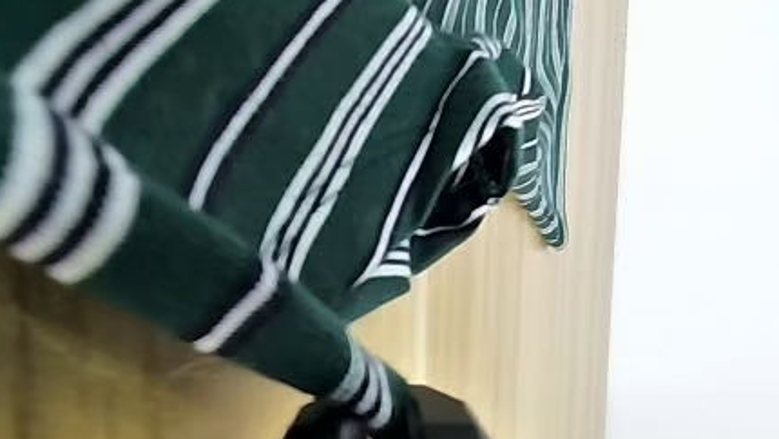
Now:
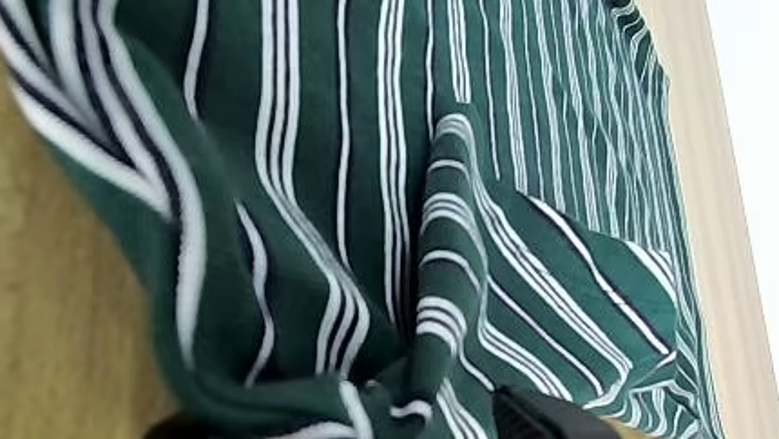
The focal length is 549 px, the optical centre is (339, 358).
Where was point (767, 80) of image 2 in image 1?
out of view
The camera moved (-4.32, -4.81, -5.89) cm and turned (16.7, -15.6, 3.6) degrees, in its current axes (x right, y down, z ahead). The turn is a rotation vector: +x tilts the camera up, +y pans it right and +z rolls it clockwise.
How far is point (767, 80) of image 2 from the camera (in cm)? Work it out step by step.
Same point in image 1: out of view, so can't triangulate
Depth: about 60.0 cm
